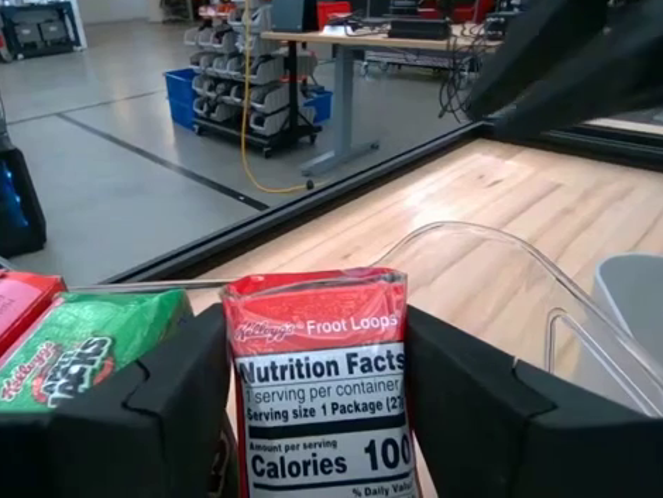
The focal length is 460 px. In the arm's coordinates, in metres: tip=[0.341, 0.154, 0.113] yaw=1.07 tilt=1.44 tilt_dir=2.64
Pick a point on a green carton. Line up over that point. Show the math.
Green carton: at (71, 360)
Spot straight below the gripper: (313, 327)
Gap right in the picture: about -0.053 m
Gap up in the picture: about -0.014 m
Picture right, in the arm's axes = (cos(yaw), sin(yaw)) = (cos(1.07), sin(1.07)) = (0.480, 0.877)
Picture up, in the arm's axes = (-sin(yaw), cos(yaw)) = (-0.877, 0.480)
Move = gap right * picture right + gap up * picture up = -0.053 * (0.480, 0.877) + (-0.014) * (-0.877, 0.480) = (-0.013, -0.053) m
Target = tip + move = (0.341, 0.154) + (-0.013, -0.053) = (0.328, 0.101) m
Distance to move = sqrt((-0.013)^2 + (-0.053)^2) = 0.055 m
Already lined up (within 0.02 m)? 0.055 >= 0.02, so no
